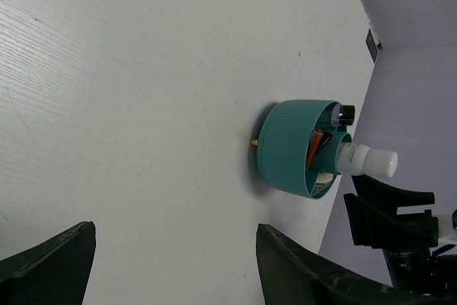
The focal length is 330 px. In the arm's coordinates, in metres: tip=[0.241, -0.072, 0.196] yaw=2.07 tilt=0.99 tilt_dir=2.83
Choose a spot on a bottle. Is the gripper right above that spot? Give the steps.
Bottle: at (356, 160)
Spot straight below the gripper: (18, 172)
Offset right in the image ≈ 0.377 m
Offset up in the image ≈ -0.019 m (as if seen from straight overhead; perspective puts the point's pixel above the landing spot)
Image right, in the arm's axes = (cos(yaw), sin(yaw)) = (cos(2.07), sin(2.07)) = (-0.479, 0.878)
Image up, in the arm's axes = (-sin(yaw), cos(yaw)) = (-0.878, -0.479)
Move = offset right * image right + offset up * image up = 0.377 * (-0.479, 0.878) + (-0.019) * (-0.878, -0.479) = (-0.164, 0.340) m
Goal = tip + move = (0.241, -0.072) + (-0.164, 0.340) = (0.077, 0.268) m
Length of the move = sqrt((-0.164)^2 + 0.340^2) = 0.377 m
Lined up (within 0.02 m)? 0.377 >= 0.02, so no
